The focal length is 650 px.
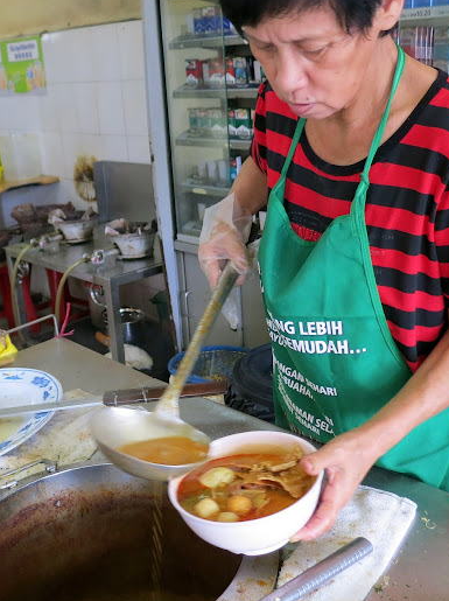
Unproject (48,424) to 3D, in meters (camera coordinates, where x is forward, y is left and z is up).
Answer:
(1.34, 0.36, -0.26)

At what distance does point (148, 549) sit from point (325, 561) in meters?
0.59

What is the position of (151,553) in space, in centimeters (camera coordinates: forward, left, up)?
(135, 15, -53)

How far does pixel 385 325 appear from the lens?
42.2 inches

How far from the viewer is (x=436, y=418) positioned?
114 centimetres

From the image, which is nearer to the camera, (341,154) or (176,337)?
(341,154)

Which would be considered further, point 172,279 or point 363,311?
point 172,279

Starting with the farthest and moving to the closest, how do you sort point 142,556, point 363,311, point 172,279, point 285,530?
1. point 172,279
2. point 142,556
3. point 363,311
4. point 285,530

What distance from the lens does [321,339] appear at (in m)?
1.12

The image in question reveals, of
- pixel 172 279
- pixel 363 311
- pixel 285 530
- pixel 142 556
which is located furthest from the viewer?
pixel 172 279

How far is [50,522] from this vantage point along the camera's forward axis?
123cm

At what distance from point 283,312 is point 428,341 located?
0.25 metres

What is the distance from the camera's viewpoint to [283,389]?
1.37m

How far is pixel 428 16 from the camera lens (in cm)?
240

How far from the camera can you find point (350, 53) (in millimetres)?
885

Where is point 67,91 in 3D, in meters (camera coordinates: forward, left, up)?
(4.18, 1.00, 1.33)

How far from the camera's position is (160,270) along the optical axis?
346 centimetres

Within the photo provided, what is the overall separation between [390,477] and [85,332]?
3215 mm

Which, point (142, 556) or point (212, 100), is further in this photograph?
point (212, 100)

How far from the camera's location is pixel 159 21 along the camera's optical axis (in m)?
3.07

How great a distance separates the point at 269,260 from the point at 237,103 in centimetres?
241

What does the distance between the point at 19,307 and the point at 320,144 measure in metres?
3.06

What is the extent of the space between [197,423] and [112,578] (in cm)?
38
